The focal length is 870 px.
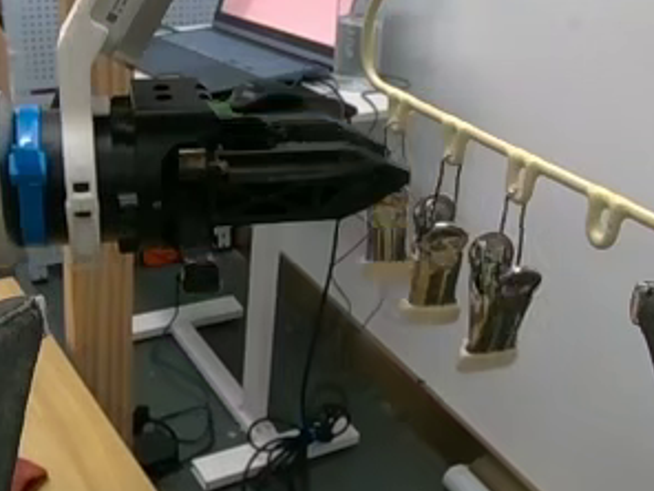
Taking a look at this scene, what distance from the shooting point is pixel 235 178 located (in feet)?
0.933

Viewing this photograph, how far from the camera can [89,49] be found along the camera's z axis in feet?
0.860

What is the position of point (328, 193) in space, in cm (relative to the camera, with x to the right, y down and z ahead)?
(0.0, -1.7, 29.2)

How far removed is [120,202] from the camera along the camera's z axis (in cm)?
27.7

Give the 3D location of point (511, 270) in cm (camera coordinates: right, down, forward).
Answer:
(5.6, 0.8, 27.2)

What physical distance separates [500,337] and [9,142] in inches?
6.74

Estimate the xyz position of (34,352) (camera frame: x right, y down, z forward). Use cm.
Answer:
(-3.5, 1.3, 10.1)

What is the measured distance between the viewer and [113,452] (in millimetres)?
481

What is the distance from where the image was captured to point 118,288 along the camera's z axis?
0.532 m

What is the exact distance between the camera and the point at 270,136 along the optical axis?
314mm

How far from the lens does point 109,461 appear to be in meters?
0.475

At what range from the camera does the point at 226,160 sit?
28.9 centimetres

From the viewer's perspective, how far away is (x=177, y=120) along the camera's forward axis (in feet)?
0.913
